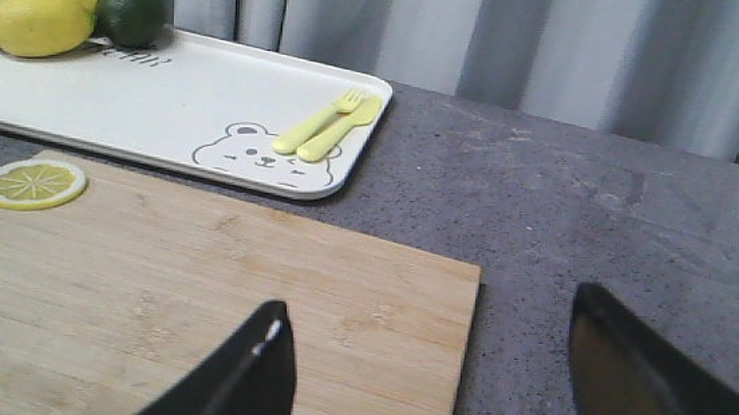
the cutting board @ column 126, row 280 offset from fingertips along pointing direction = 22.9 centimeters
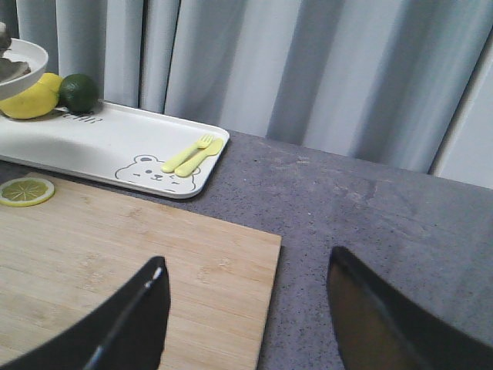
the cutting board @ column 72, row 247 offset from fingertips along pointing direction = 22.8 centimeters
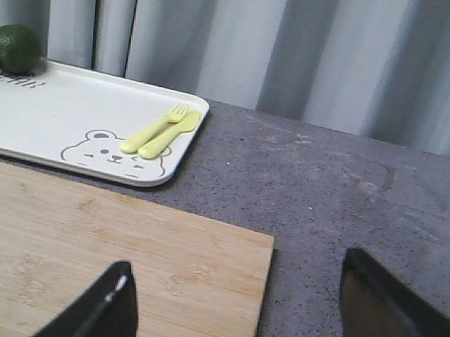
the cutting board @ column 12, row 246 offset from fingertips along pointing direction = 22.9 centimeters
